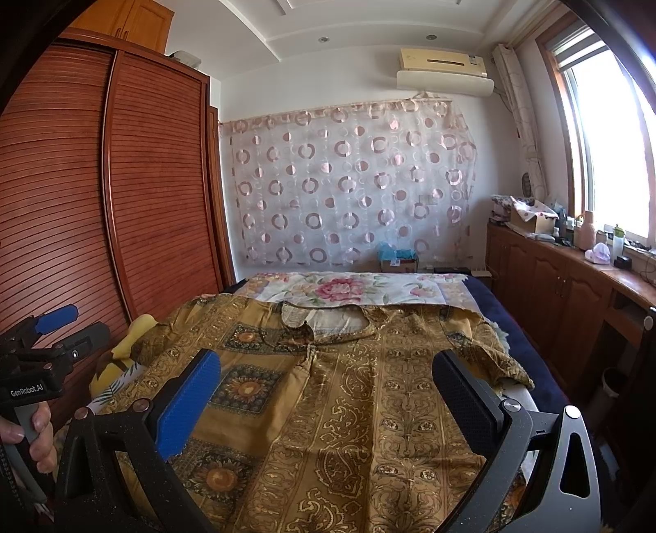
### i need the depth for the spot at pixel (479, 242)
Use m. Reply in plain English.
The spot at pixel (479, 242) has a depth from the camera of 1.794 meters.

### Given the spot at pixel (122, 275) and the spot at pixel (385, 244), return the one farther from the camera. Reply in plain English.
Of the spot at pixel (122, 275) and the spot at pixel (385, 244), the one farther from the camera is the spot at pixel (385, 244).

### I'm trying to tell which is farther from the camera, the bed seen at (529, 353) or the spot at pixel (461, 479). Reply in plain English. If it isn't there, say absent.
Comparing how far the bed seen at (529, 353) and the spot at pixel (461, 479) are from the camera, the farther is the bed seen at (529, 353).

